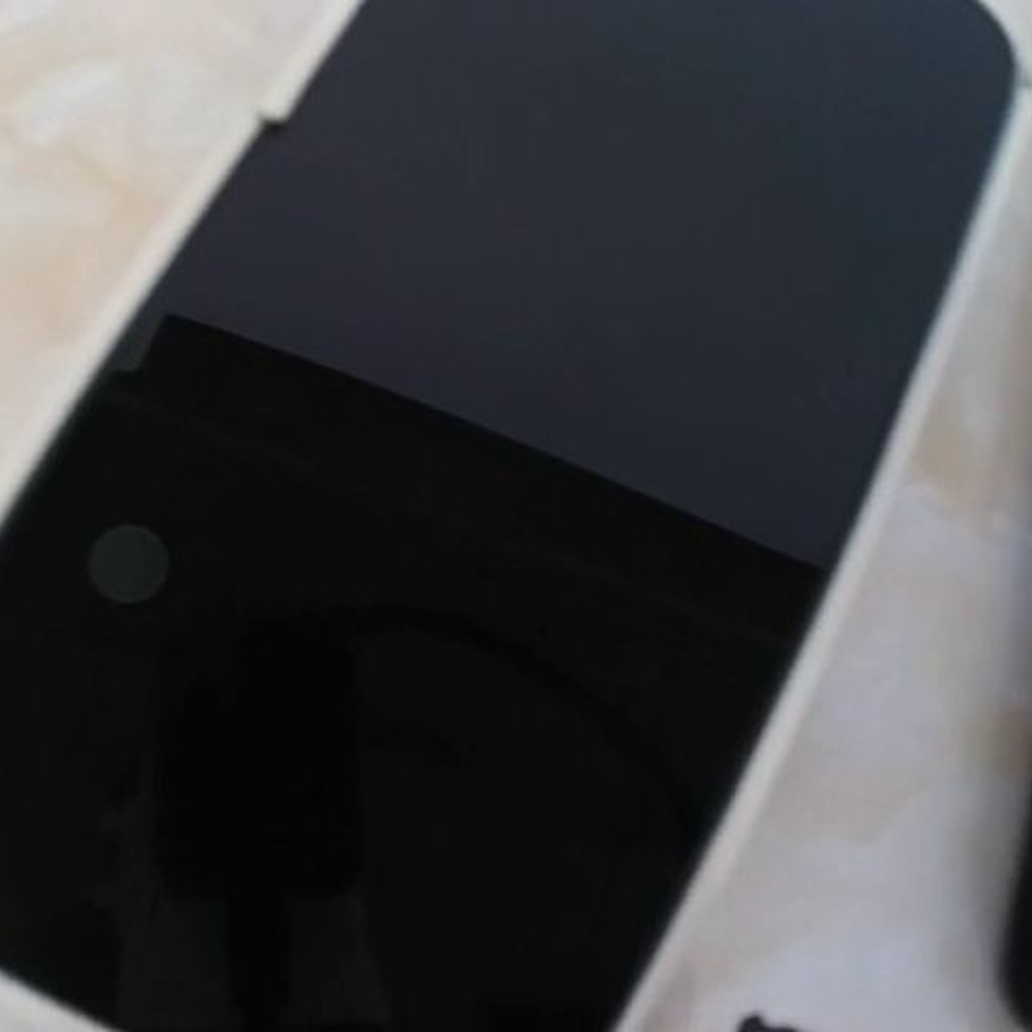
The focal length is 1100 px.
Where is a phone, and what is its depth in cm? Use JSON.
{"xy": [342, 697], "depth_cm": 10.0}
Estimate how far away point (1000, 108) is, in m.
0.123
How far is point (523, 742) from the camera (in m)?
0.100
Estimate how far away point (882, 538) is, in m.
0.117
